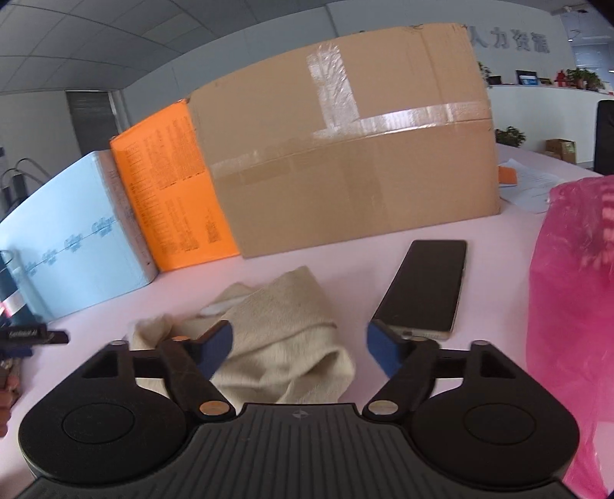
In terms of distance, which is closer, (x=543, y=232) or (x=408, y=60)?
(x=543, y=232)

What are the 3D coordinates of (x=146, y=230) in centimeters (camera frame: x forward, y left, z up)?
(50.0, 29.4, 4.9)

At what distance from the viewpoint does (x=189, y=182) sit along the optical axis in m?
0.45

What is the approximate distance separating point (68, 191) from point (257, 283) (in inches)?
16.21

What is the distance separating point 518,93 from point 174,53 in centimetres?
434.6

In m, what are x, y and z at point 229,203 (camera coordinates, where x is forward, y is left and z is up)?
(0.418, 0.103, 0.079)

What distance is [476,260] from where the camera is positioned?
0.890 feet

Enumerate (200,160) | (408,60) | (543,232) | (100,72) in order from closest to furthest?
(543,232), (408,60), (200,160), (100,72)

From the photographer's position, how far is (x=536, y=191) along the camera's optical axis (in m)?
0.36

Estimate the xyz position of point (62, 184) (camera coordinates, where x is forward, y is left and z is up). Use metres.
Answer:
(0.394, 0.448, 0.136)

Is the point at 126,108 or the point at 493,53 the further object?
the point at 126,108

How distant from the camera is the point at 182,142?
0.42 meters

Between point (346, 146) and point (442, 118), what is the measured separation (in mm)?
135

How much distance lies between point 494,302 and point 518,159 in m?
0.63

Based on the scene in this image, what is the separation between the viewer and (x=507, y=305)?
7.87 inches

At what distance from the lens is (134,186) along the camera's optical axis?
463 millimetres

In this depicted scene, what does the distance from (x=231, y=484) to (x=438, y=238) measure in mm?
364

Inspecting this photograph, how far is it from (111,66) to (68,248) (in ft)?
11.99

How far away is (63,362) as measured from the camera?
1.026 ft

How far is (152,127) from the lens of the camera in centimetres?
41.0

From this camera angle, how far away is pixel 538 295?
0.627 feet

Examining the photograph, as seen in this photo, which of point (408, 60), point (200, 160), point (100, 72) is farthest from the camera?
point (100, 72)

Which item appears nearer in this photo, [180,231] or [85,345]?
[85,345]
